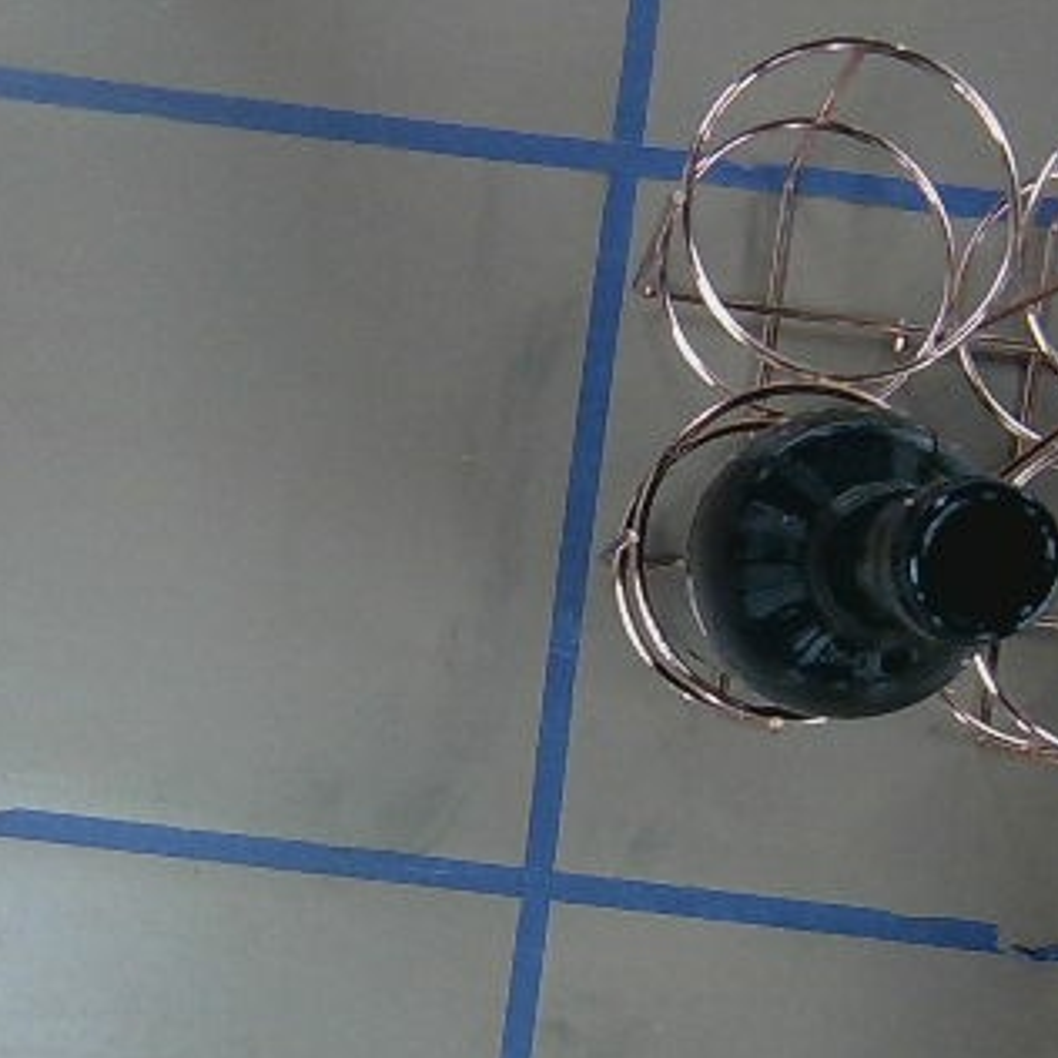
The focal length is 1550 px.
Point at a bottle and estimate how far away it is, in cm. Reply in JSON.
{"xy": [855, 560], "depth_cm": 30.8}
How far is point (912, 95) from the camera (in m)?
0.506
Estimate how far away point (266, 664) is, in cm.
50.8
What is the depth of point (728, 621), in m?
0.352
